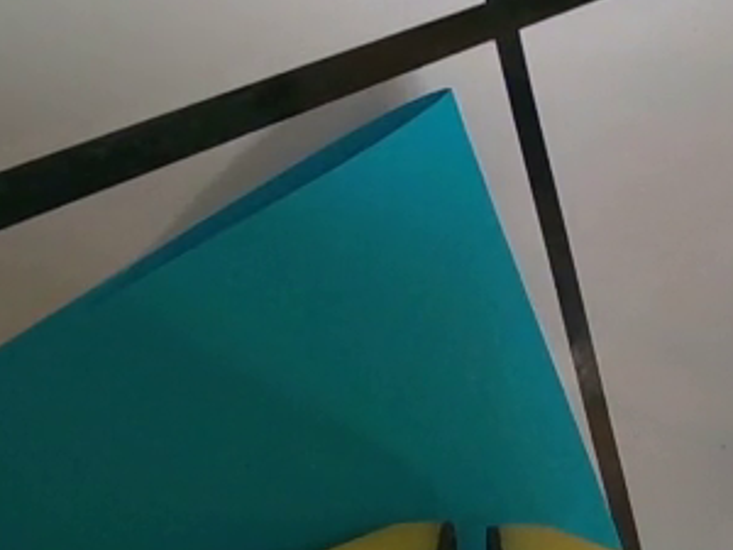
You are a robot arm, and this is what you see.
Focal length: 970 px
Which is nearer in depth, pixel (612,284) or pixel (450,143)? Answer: Pixel (450,143)
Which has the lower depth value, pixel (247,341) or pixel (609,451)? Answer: Pixel (247,341)
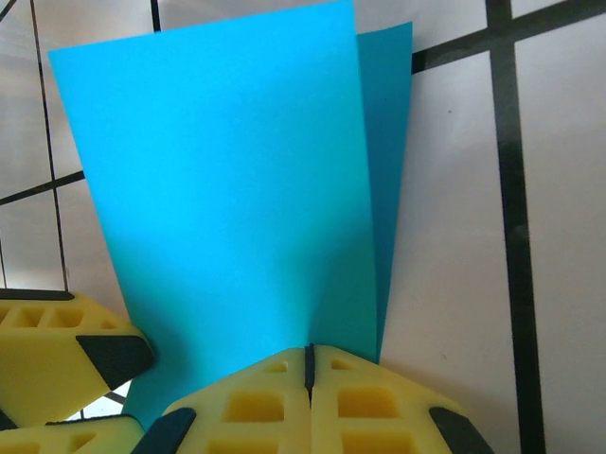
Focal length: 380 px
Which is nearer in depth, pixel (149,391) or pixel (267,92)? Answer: Pixel (267,92)
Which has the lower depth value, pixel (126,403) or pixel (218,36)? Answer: Pixel (218,36)
